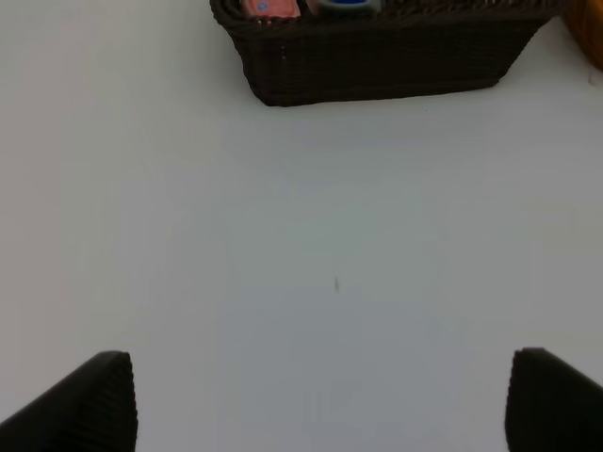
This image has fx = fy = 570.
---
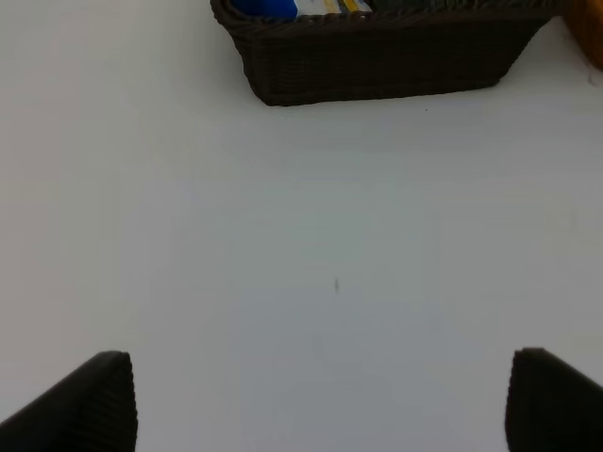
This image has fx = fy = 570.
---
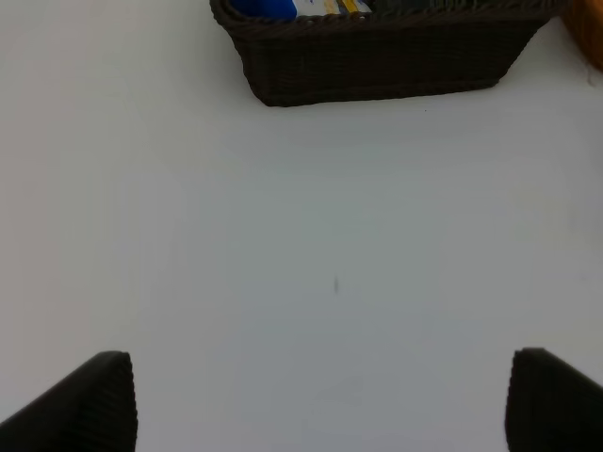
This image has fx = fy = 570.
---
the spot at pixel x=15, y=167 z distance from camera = 18.3 in
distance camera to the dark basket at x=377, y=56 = 18.8 in
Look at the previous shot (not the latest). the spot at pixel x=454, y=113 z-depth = 20.7 in
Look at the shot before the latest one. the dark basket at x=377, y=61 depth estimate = 19.0 in
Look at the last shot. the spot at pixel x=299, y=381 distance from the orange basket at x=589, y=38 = 17.9 in
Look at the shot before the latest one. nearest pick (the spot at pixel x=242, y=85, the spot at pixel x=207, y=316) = the spot at pixel x=207, y=316
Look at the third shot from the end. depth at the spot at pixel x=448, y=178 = 18.9 in
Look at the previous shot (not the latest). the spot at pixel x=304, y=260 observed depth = 16.7 in
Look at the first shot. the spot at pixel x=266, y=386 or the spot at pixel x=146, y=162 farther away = the spot at pixel x=146, y=162
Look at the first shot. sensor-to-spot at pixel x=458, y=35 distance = 18.3 in
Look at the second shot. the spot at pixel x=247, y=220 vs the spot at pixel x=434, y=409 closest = the spot at pixel x=434, y=409
